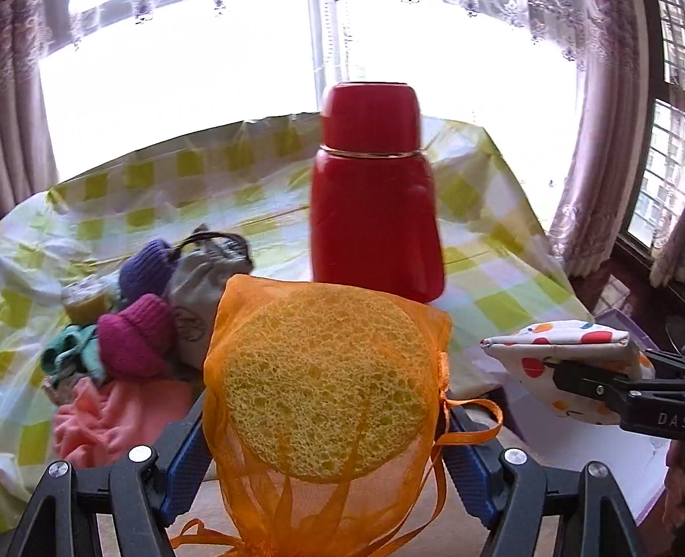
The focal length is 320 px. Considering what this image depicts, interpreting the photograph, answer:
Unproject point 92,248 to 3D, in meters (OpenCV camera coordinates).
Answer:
(-0.467, -0.068, 0.460)

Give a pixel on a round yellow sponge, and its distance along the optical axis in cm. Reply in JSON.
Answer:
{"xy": [326, 388], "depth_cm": 8.4}

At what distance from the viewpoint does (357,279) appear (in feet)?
0.957

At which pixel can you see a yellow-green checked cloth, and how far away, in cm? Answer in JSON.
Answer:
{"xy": [229, 182], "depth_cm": 61.4}

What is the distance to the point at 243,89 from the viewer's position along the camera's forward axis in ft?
2.119

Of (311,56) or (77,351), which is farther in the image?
(311,56)

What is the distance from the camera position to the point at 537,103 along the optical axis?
87.2 cm

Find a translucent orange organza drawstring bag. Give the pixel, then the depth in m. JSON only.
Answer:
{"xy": [322, 465], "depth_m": 0.074}

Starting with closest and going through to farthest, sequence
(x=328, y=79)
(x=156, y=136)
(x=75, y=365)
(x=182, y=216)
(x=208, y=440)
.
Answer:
(x=208, y=440) → (x=75, y=365) → (x=182, y=216) → (x=156, y=136) → (x=328, y=79)

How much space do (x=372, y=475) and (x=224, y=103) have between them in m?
0.806

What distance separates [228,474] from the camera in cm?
7.4

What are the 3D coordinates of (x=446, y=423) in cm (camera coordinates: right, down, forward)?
(3.4, 4.6, 9.0)

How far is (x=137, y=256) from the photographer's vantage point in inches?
10.60

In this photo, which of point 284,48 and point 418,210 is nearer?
point 418,210

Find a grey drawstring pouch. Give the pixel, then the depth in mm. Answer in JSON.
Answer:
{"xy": [198, 290], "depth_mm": 232}

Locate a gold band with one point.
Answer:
[373, 155]

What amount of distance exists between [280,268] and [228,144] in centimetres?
37.0

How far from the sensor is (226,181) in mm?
612

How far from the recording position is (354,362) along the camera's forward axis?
89 mm

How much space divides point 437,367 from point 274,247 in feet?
1.301

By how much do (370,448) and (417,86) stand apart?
0.921 metres

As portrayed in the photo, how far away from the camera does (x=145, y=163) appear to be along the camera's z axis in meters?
0.545
